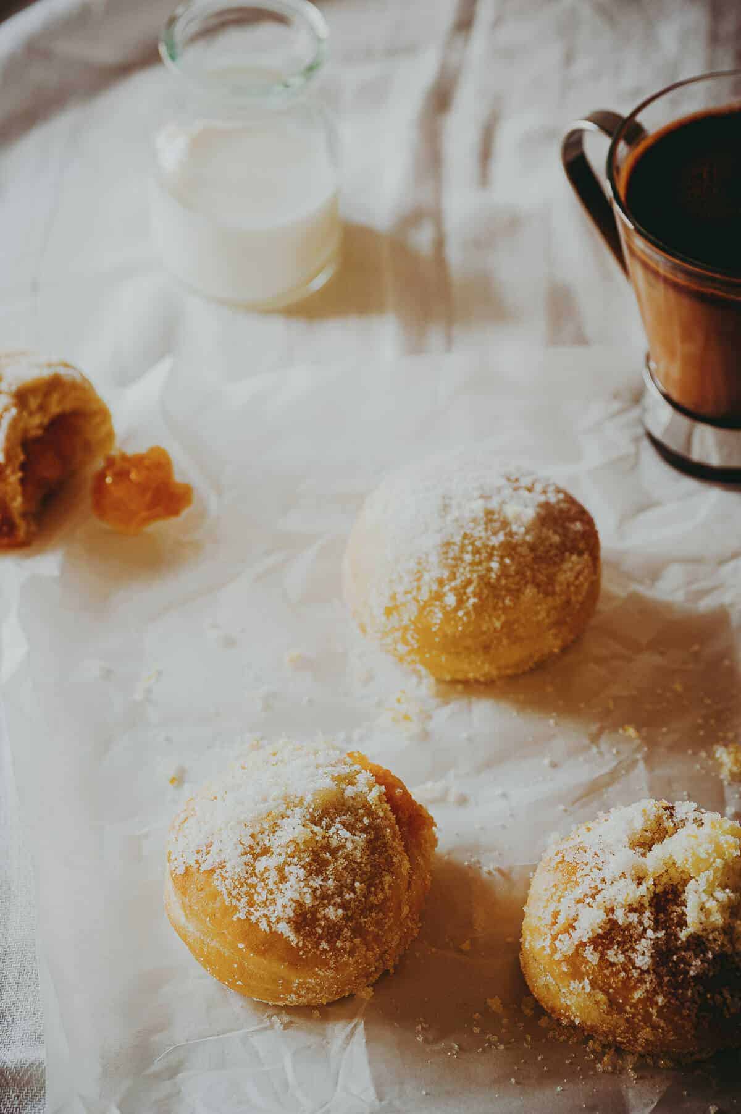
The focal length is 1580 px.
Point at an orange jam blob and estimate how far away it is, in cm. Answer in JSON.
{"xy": [138, 490], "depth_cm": 47.3}
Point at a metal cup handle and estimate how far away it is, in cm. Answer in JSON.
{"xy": [589, 176], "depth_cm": 47.8}
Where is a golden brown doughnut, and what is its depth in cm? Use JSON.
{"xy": [298, 873], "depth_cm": 38.1}
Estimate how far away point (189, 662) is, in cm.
45.2
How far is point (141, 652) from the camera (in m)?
0.455
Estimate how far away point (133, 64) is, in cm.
61.5
